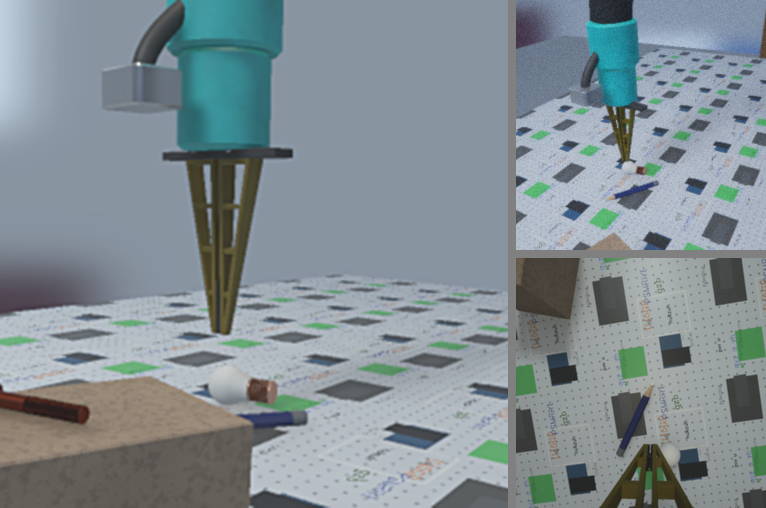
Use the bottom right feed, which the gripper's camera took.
**Question:** The bulb @ <670, 453>: more than 12 inches from the lens or not? (Y/N)
**Answer:** N.

**Question:** Camera-to-pencil @ <634, 422> range?
**Answer:** The pencil @ <634, 422> sits about 7.4 inches away.

**Question:** Need depth of pixel <624, 376> from the camera.
**Answer:** Estimated at 7.8 inches.

**Question:** Checking: how far is pixel <690, 338> from my camera right now?
**Answer:** Looks like 7.3 inches.

**Question:** How far away does pixel <531, 452> sit from the point where this was shot?
**Answer:** Looks like 8.5 inches.

**Question:** Length of the straight line joining the bulb @ <670, 453> and the pencil @ <634, 422>?
**Answer:** The distance is about 2.3 inches.

**Question:** the depth at pixel <709, 398>?
**Answer:** About 7.3 inches from the camera.

**Question:** Can you tell how far pixel <516, 340> is from the camera?
**Answer:** 8.4 inches or so.

